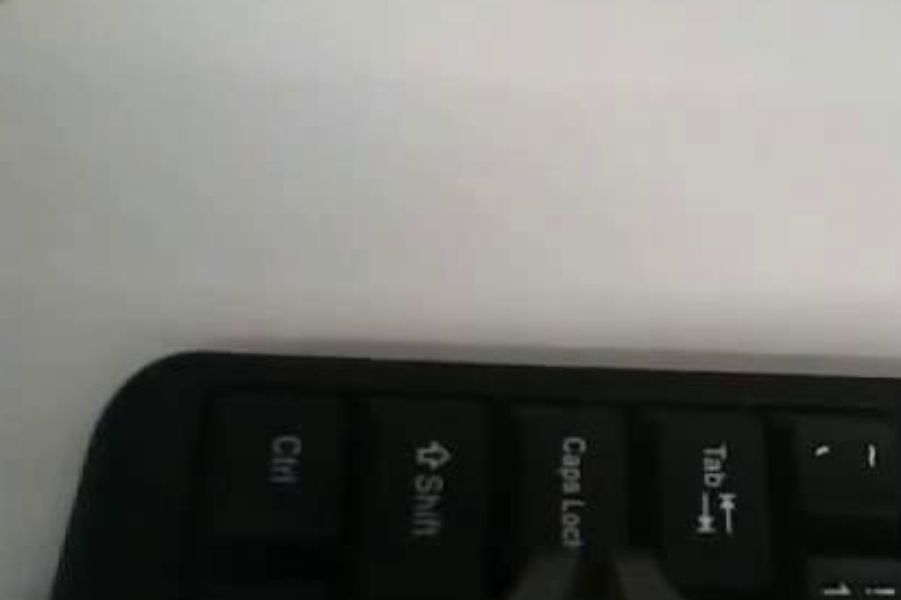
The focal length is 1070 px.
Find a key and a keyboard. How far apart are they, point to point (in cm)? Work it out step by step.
Key: pixel (714, 505), depth ~ 14.2 cm
Keyboard: pixel (302, 533), depth ~ 13.5 cm
Difference in the image plane ~ 5.3 cm
Depth difference = 14.2 - 13.5 = 0.7 cm
Total distance = sqrt(difference in the image plane**2 + depth difference**2) = sqrt(5.3**2 + 0.7**2) = 5.3 cm
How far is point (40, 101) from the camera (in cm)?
16.9
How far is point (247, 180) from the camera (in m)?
0.169
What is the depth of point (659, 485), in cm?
14.2
